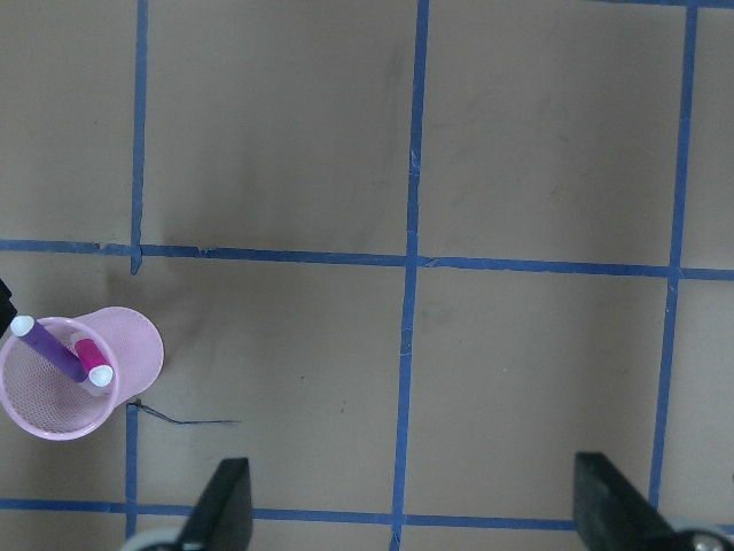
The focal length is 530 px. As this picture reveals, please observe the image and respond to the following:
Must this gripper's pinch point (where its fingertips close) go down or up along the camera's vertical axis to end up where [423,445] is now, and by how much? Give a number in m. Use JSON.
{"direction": "down", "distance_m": 0.100}

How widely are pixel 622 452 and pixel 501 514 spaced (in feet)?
0.415

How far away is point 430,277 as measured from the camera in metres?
0.485

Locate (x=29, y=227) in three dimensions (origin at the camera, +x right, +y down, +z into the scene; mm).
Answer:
(-307, -43, 479)

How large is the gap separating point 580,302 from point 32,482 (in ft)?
1.755

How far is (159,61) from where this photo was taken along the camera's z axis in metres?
0.470

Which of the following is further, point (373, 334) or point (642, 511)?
point (373, 334)

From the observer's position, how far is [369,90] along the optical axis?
0.473 metres

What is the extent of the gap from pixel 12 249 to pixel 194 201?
0.172 metres

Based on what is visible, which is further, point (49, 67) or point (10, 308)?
point (49, 67)

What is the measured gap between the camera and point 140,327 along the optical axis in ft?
1.504

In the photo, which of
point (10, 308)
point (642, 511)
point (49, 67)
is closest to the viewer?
point (642, 511)

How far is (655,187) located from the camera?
48.1cm

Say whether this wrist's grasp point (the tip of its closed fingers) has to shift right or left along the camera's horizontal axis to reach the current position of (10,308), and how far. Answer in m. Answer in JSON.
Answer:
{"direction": "left", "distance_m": 0.242}

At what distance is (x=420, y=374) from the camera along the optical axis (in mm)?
491

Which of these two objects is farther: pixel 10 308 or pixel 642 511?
pixel 10 308

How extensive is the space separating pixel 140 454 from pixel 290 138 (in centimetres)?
32.1

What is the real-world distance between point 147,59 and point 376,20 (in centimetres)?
20.5

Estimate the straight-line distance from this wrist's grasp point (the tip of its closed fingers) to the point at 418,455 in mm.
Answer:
355

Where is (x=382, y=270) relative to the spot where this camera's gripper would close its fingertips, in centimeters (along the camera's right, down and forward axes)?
(0.0, -6.2, 32.4)

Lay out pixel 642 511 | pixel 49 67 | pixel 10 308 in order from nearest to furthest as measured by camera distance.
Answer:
pixel 642 511, pixel 10 308, pixel 49 67

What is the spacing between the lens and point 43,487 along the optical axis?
495 mm

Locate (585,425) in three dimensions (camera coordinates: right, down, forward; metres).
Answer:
(0.201, 0.139, 0.495)

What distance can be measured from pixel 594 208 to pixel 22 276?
0.522 metres

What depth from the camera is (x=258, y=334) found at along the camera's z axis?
48.7 centimetres

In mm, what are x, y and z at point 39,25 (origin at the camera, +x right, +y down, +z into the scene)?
(-291, -221, 467)

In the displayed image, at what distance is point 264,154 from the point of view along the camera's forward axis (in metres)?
0.476
